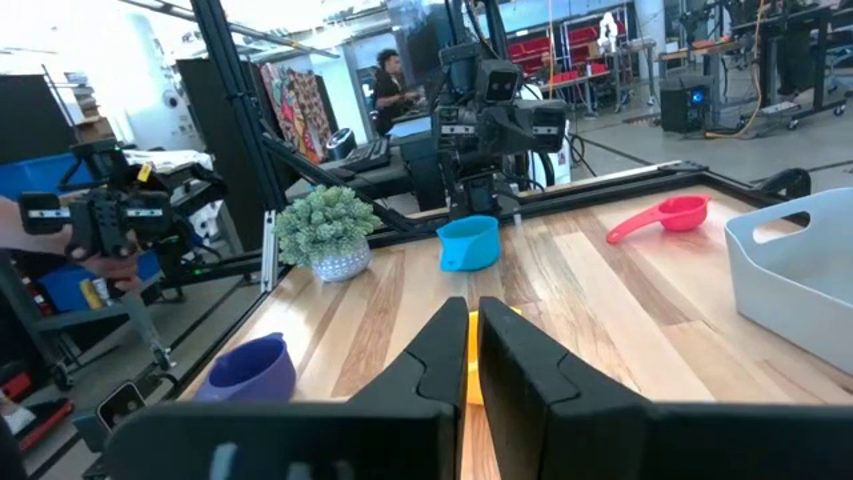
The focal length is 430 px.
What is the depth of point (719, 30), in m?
4.103
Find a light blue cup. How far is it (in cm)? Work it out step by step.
Pixel: (469, 235)
Endpoints: (442, 245), (498, 241)
Size in the image = √((498 - 442)² + (245 - 241)²) = 56 px
Actual size ≈ 7.9 cm
Distance = focal length · actual size / size in the image = 430 · 7.9 / 56 = 60.7 cm
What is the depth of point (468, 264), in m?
0.599
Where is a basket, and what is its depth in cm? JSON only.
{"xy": [771, 288], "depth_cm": 33.6}
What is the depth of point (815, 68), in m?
3.902
